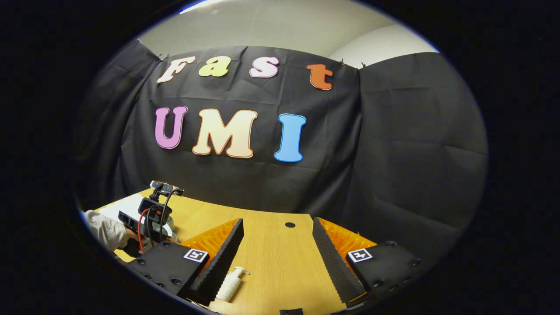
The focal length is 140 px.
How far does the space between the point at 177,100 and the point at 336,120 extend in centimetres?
121.1

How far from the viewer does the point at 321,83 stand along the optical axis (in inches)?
35.28

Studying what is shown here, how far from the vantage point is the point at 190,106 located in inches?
31.25

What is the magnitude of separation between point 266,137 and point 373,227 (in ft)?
3.079

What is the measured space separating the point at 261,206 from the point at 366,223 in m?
0.708

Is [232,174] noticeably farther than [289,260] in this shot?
Yes

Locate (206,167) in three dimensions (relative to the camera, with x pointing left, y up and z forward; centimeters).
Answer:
(47.4, -4.4, 82.9)

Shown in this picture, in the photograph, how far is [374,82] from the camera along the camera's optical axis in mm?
742

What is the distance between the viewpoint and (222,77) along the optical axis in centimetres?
82.9

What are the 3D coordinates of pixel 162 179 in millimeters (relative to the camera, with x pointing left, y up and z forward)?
(906, -155, 795)

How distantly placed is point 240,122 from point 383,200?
103.4cm

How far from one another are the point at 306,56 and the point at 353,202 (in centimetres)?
140.5

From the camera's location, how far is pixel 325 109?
0.905 m

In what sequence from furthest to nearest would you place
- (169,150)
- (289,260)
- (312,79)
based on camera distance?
(312,79)
(169,150)
(289,260)

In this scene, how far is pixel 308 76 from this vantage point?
0.892m

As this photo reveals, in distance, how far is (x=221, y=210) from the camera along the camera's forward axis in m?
0.765

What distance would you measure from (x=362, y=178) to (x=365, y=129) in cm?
40.0

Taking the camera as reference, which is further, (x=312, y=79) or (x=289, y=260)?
(x=312, y=79)

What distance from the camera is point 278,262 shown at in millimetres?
393

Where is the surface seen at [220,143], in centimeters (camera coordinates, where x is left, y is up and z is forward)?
(37.6, 13.0, 83.0)

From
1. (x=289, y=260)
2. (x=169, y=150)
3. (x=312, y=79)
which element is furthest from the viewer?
(x=312, y=79)

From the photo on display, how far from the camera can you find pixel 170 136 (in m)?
0.783

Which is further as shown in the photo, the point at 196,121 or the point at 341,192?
the point at 341,192
